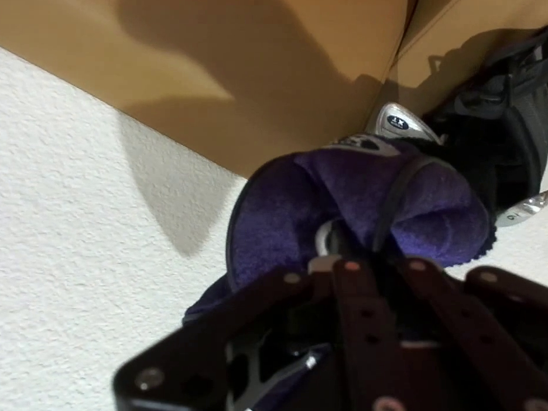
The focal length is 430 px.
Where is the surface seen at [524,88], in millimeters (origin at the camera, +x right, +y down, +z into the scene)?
(288, -135, 487)

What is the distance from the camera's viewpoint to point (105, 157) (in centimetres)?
49.2

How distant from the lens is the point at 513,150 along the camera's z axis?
0.522 metres

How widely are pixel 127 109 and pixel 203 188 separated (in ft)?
0.421

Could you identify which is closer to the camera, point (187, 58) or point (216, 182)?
point (187, 58)

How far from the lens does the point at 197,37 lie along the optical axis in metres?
0.454

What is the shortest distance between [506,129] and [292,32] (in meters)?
0.279

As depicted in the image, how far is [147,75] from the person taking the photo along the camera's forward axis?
46.4 cm

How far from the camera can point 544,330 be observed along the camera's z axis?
10.7cm

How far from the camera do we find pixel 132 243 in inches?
18.46

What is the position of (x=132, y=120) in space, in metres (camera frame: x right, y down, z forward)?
(-0.171, -0.103, 0.525)

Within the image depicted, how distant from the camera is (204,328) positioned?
0.100 m

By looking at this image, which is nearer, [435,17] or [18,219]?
[18,219]

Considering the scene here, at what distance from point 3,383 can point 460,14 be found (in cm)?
58.8

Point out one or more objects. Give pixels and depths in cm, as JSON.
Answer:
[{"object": "shadowed tan sofa", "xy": [195, 71], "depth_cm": 45.2}, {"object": "textured white wall", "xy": [24, 242], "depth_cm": 42.3}, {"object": "black golf bag", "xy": [534, 130], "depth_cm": 53.4}, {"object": "purple golf headcover", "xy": [363, 188], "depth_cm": 15.1}]

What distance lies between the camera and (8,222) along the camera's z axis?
423 millimetres

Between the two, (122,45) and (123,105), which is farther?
(123,105)

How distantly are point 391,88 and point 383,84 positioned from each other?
0.053 feet
